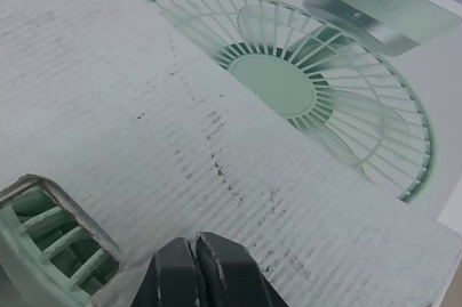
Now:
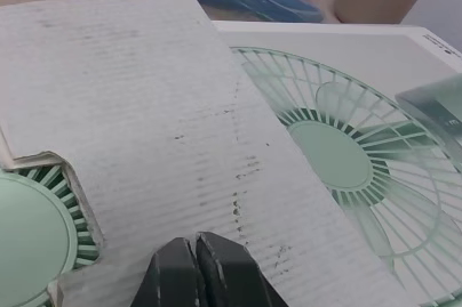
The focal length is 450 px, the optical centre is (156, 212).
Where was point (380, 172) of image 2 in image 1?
[320, 86]
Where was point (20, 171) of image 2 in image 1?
moved
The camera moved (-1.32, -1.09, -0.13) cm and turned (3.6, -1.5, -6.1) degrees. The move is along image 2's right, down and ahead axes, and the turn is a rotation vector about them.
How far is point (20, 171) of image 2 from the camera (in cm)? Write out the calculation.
Same point in image 1: it moved, so can't triangulate
Estimated depth ≈ 11.2 cm
